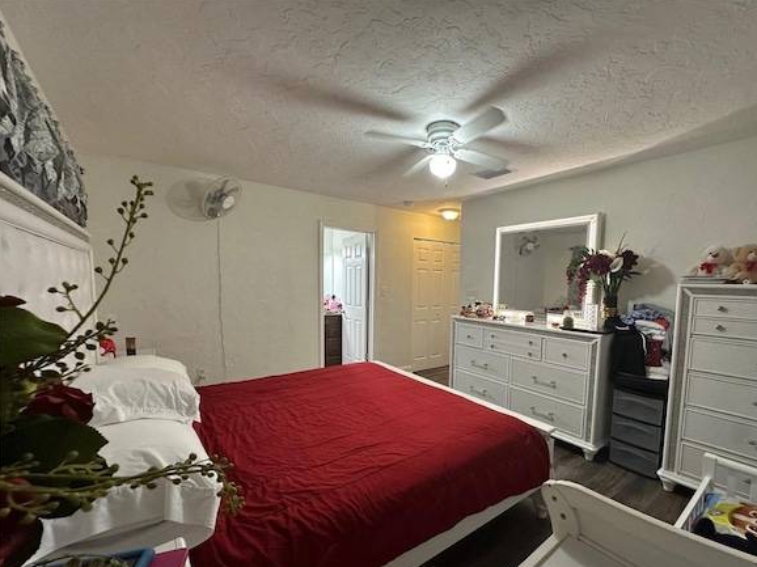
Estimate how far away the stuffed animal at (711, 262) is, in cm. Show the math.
Edges: (719, 245), (694, 276)
Real size ≈ 27.0 cm
Apparent size = √((719 - 694)² + (276 - 245)²) = 40 px
Focal length ≈ 340 px
Depth = focal length · real size / apparent size = 340 · 27.0 / 40 = 229.5 cm
